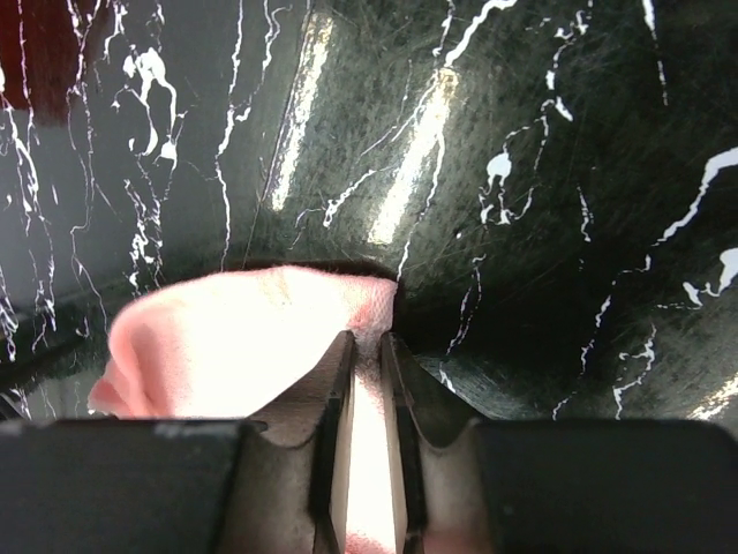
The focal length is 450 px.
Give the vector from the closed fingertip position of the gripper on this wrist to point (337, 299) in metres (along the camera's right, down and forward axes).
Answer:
(-0.010, -0.014, 0.002)

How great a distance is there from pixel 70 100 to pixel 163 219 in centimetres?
7.0

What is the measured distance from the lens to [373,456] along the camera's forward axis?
167 mm

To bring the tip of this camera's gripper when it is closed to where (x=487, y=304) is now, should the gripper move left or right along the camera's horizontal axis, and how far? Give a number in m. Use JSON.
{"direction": "right", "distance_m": 0.034}

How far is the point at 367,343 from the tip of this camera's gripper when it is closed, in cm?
0.2

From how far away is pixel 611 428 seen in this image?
3.4 cm

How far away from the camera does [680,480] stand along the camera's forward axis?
31 mm

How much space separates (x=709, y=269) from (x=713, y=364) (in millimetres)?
23

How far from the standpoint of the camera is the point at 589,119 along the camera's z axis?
0.10 metres

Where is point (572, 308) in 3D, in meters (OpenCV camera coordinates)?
(0.051, 0.007, 0.116)

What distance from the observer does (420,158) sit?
0.12 metres

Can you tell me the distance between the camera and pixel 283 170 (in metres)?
0.15

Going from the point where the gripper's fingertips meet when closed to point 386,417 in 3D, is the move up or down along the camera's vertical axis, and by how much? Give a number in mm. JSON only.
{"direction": "down", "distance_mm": 23}

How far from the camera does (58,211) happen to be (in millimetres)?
243

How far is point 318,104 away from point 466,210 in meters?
0.06

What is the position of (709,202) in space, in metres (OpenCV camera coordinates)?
(0.070, -0.017, 0.093)

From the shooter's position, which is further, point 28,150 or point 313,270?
point 28,150

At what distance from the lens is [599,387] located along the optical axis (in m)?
0.12

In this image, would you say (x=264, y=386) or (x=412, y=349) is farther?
(x=264, y=386)

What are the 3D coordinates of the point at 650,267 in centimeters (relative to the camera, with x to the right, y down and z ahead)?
(6.4, -0.3, 10.3)

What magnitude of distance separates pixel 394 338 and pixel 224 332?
8.6 cm

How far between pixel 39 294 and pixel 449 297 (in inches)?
11.64

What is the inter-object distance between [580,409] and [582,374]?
1.1cm

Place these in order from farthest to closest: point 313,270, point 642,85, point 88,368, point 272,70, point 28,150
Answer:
point 88,368 → point 28,150 → point 313,270 → point 272,70 → point 642,85

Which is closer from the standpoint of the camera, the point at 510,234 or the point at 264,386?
the point at 510,234

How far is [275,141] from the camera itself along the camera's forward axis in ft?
0.48

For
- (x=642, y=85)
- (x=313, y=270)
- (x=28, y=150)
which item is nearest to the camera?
(x=642, y=85)
